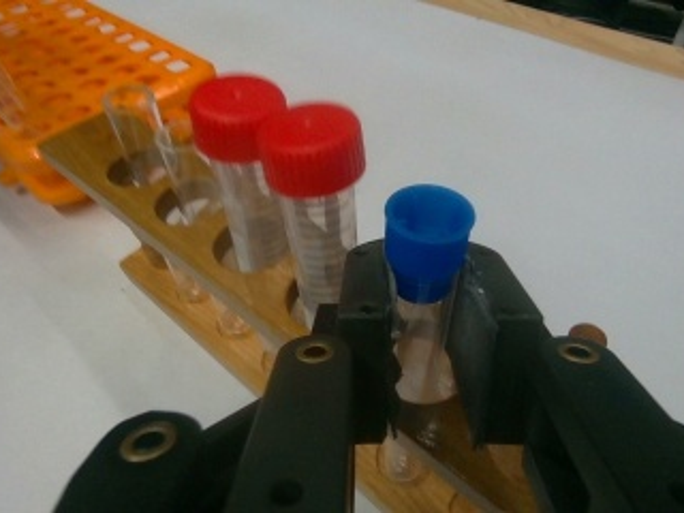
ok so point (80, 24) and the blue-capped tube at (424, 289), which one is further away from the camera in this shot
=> Point (80, 24)
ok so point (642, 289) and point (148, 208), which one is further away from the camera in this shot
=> Point (642, 289)
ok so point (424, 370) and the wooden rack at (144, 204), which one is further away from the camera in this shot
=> The wooden rack at (144, 204)
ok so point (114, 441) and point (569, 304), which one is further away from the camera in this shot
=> Point (569, 304)
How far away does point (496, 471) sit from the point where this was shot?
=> 78 mm
